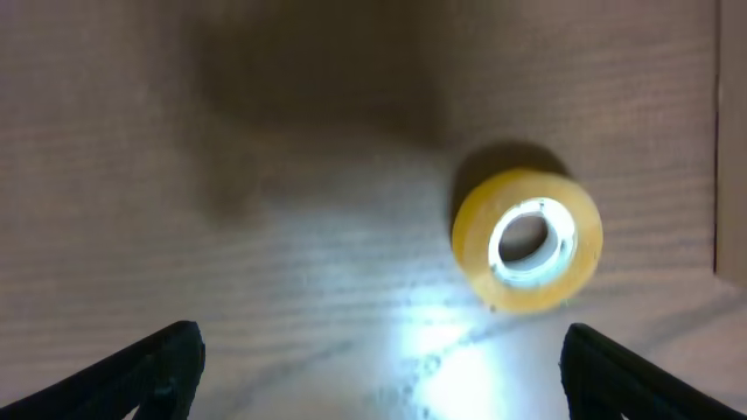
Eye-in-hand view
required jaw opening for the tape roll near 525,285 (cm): 5.6
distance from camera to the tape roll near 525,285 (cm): 15.4
